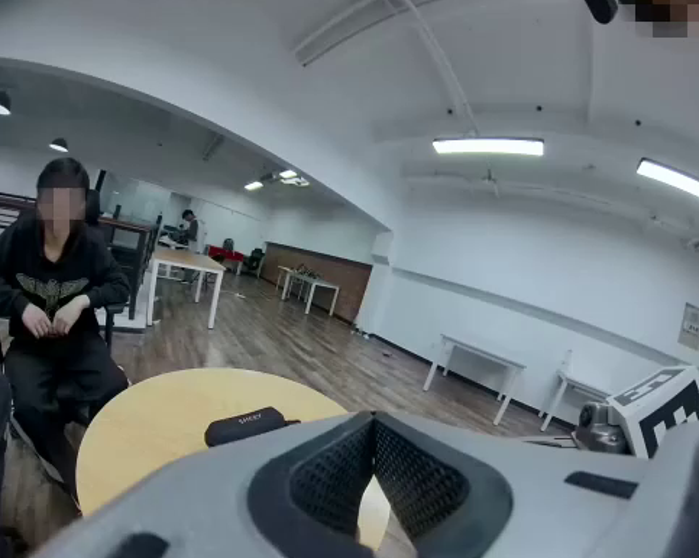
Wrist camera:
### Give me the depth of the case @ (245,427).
Depth: 0.328 m.

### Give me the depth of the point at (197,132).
Depth: 4.163 m.

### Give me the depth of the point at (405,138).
Depth: 2.989 m.

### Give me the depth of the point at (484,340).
Depth: 2.890 m.

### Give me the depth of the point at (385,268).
Depth: 4.228 m.

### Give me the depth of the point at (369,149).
Depth: 3.398 m.

